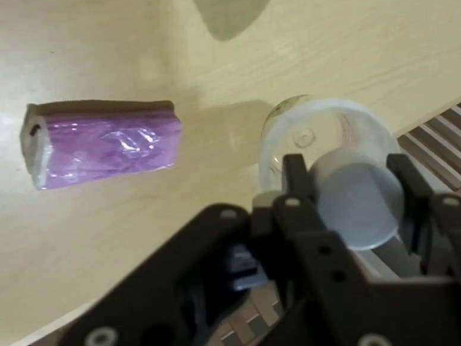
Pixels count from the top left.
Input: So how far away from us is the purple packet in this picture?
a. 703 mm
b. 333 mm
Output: b
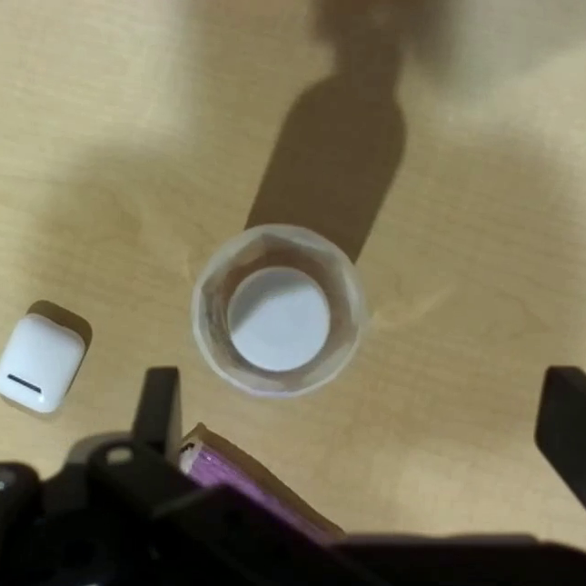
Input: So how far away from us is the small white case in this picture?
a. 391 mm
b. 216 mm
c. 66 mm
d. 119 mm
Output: a
